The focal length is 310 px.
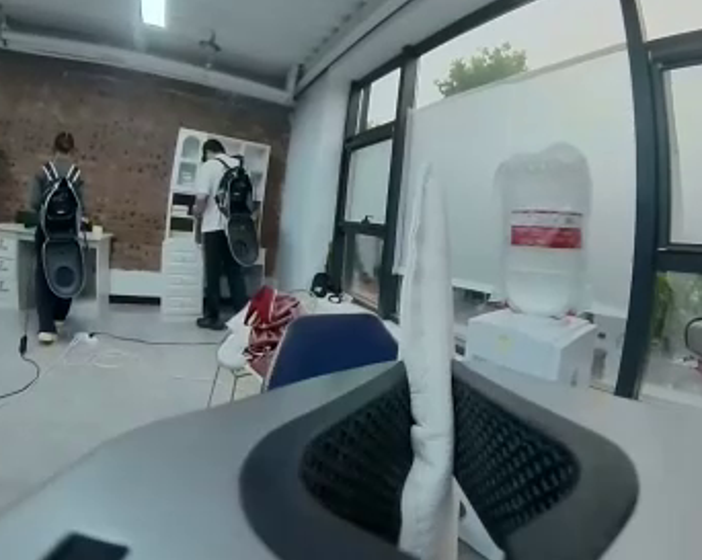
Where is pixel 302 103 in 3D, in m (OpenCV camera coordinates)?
(-0.682, -2.139, 3.521)

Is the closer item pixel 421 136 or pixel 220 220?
pixel 421 136

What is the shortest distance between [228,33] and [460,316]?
352.1 cm

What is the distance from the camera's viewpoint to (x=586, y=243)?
711 millimetres

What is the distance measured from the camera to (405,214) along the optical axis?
2.345 metres

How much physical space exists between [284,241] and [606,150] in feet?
11.310

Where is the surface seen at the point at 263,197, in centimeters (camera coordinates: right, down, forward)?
(-110.7, -98.2, 383.8)

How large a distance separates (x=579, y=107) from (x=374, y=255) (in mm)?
2046

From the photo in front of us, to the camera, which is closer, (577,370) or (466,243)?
(577,370)

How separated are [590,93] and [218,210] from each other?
3.078m

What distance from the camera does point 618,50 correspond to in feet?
2.740

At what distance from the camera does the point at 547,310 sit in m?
0.781

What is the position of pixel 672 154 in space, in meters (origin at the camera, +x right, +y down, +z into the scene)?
(1.235, -0.430, 0.739)

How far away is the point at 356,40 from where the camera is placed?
2.288 metres

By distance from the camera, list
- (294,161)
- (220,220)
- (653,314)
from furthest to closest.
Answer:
(294,161) > (220,220) > (653,314)

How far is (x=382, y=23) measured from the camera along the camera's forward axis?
1971 mm

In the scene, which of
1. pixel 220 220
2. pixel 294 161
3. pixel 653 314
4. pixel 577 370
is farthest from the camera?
pixel 294 161

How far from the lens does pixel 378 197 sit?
263.8 centimetres

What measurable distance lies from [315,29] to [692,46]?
10.012 ft

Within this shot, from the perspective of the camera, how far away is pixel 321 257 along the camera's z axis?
3.209 metres

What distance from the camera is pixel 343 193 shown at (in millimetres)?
3114

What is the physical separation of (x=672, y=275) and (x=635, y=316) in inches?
8.88

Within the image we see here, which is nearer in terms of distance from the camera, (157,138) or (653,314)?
(653,314)
